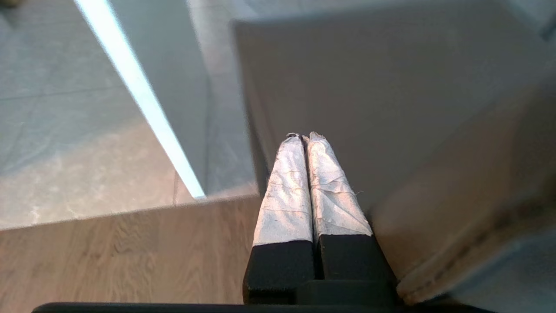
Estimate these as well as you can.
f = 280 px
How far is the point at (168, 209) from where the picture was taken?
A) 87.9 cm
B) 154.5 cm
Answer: A) 87.9 cm
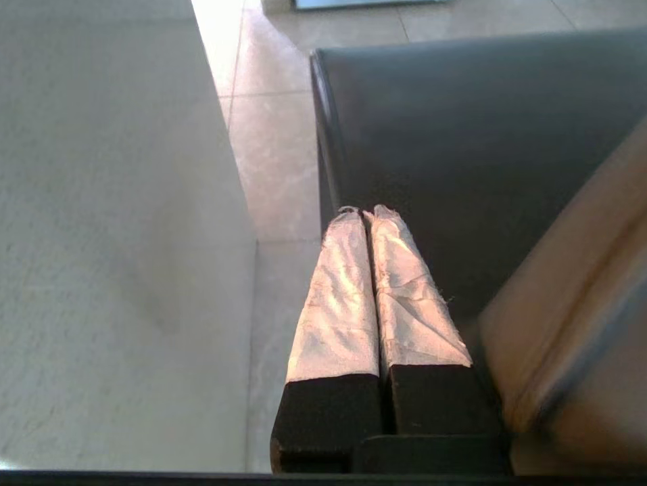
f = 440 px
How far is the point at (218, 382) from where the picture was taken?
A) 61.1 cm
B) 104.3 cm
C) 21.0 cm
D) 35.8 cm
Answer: A) 61.1 cm
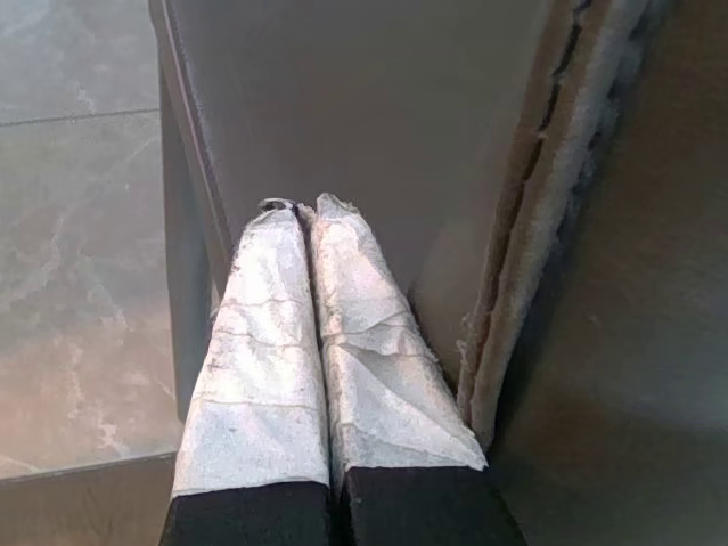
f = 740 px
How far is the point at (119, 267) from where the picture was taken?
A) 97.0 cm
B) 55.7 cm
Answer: A) 97.0 cm
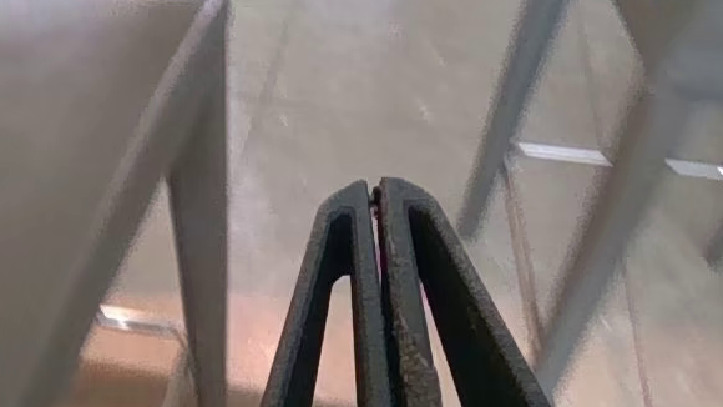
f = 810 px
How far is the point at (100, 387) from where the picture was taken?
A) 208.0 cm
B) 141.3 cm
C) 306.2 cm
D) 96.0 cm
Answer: D) 96.0 cm
